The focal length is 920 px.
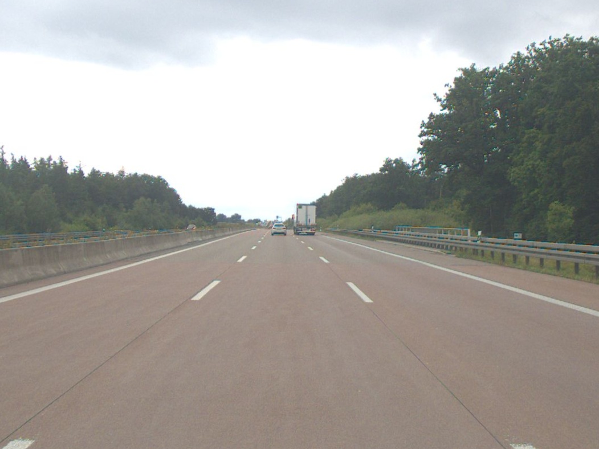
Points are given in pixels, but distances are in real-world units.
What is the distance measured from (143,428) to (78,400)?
1.19m

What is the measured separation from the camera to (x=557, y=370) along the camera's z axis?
32.5 ft

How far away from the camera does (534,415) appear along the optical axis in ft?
24.6

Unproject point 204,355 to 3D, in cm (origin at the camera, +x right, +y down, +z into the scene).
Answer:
(-111, 145, 1075)

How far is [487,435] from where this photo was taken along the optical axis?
22.0 feet

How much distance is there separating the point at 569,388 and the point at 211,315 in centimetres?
770

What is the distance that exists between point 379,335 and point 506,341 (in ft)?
5.74

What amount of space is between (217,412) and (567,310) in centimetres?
1086

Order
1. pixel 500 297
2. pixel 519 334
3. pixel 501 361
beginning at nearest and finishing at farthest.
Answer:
1. pixel 501 361
2. pixel 519 334
3. pixel 500 297

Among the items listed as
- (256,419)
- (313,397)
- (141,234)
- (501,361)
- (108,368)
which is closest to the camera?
(256,419)

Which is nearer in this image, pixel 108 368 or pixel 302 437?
pixel 302 437

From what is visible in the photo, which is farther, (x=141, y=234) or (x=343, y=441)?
(x=141, y=234)

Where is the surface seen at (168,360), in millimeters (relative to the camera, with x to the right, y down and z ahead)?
(-1466, 1452, 10336)

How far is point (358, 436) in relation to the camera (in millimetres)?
6698

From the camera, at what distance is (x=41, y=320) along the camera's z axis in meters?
14.3

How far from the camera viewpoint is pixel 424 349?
1142 cm

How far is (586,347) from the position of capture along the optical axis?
38.1 ft

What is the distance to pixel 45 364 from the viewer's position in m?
9.96

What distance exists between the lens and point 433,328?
13629mm

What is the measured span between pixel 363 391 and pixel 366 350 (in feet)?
9.00

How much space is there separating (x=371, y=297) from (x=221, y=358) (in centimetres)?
905

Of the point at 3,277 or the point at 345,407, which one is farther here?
the point at 3,277

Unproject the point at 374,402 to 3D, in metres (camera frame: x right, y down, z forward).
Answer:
(0.66, 1.48, 8.01)
